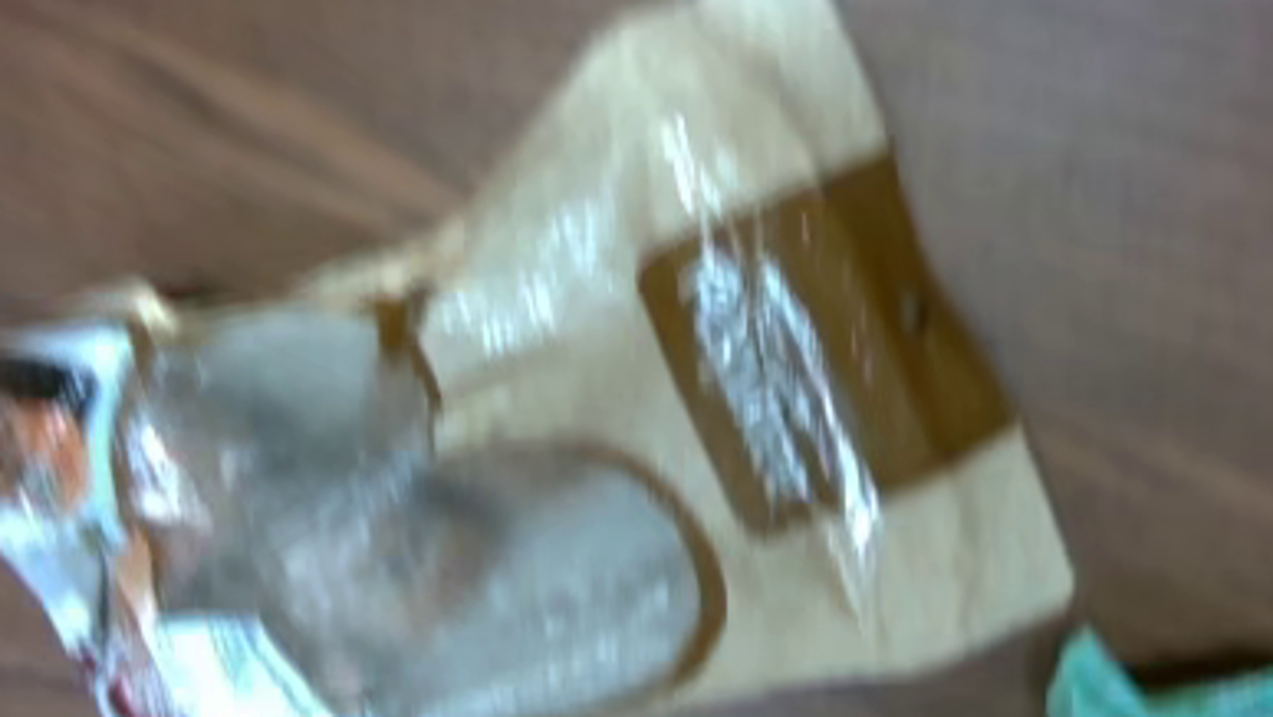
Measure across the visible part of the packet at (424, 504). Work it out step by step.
Real size ~ 21.8 cm
Endpoints: (79, 664), (928, 273)
Size in the image = sqrt((928 - 79)**2 + (664 - 273)**2) = 935 px
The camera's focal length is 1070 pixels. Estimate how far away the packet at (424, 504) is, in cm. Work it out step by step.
Distance = focal length * real size / size in the image = 1070 * 21.8 / 935 = 24.9 cm
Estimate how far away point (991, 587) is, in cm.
23.9
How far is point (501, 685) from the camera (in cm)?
24.6
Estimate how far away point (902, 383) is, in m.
0.222
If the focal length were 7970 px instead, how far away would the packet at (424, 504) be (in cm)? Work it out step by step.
Distance = focal length * real size / size in the image = 7970 * 21.8 / 935 = 185.8 cm
